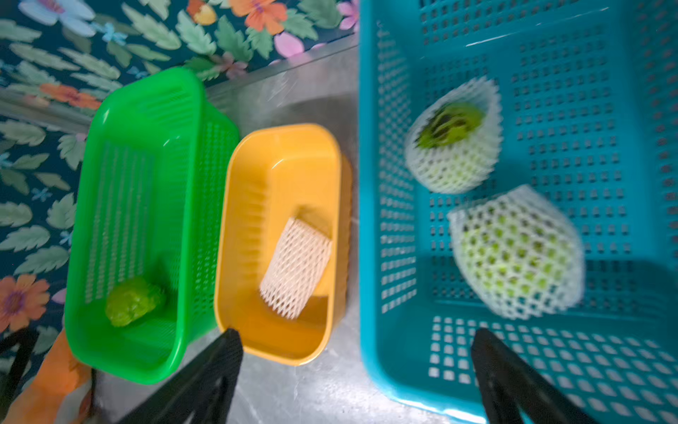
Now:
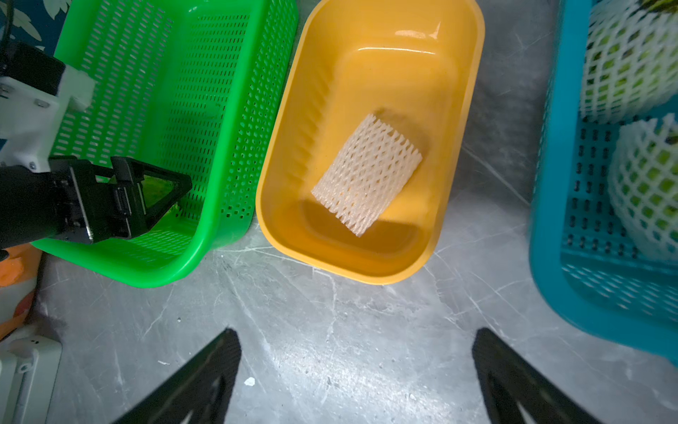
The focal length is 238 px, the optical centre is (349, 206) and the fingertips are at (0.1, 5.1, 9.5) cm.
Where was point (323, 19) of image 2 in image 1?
[242, 157]
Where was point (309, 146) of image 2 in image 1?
[256, 245]
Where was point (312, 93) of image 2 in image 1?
[248, 206]
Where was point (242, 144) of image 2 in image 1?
[205, 251]
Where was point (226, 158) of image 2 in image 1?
[188, 269]
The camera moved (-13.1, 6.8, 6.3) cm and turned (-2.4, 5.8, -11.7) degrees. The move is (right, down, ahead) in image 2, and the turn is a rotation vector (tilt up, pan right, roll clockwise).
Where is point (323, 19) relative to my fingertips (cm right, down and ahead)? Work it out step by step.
Match in image 1: (242, 157)
Lens distortion: small, but non-square pixels can throw off triangulation
Depth: about 23.6 cm
Right of the camera: about -2.6 cm
Down from the camera: about -17.3 cm
From the fingertips = (right, down, depth) - fingertips = (-2.6, -17.3, 23.6) - (0.1, 5.1, 9.5) = (-2.7, -22.4, 14.1) cm
If I closed now, would that point be between the fingertips? no
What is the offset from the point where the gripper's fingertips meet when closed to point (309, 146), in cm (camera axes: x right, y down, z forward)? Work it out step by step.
Match in image 1: (256, 245)
Lens distortion: small
Without the rotation = (256, 245) rotated by (2.4, -5.8, 11.7) degrees = (222, 214)
Disparity in x = 222 - 309 = -87 px
Pixels from centre = 222 - 349 = -127 px
Depth = (focal length * move right - pixels from centre * move ahead) / disparity = (238 * (-13.1) - (-127) * 6.3) / (-87) = (-3117.8 - (-800.1)) / (-87) = -2317.7 / (-87) = 26.6 cm
Right of the camera: about -4.5 cm
Down from the camera: about -6.3 cm
From the fingertips = (right, down, depth) - fingertips = (-4.5, -6.3, 26.6) - (0.1, 5.1, 9.5) = (-4.6, -11.4, 17.1) cm
If I closed now, would that point be between the fingertips? no
